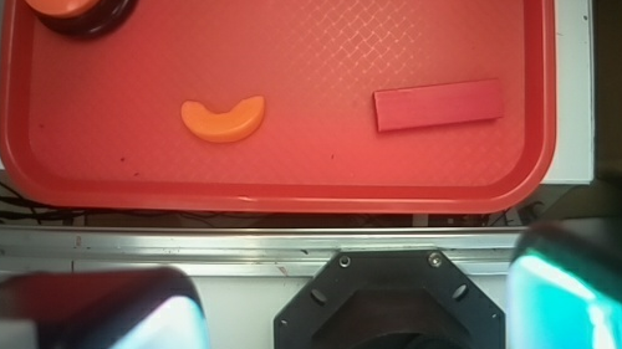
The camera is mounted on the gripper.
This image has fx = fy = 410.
Operator: Sweeping your eyes across the image from left to right, which do you reach first, the red block at (438, 104) or the orange crescent?
(A) the red block
(B) the orange crescent
Robot: (B)
Operator: Moving sideways, through which edge could the red block at (438, 104) leave the frame after the shorter trip: left or right?
(A) right
(B) left
Robot: (A)
